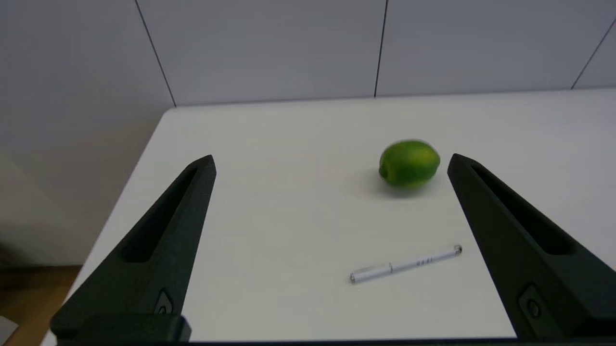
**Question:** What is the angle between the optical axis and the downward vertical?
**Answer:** 46°.

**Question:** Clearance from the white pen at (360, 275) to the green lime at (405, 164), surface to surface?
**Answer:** 0.087 meters.

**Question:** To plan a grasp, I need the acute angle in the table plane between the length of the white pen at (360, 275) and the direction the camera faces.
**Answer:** 78°.

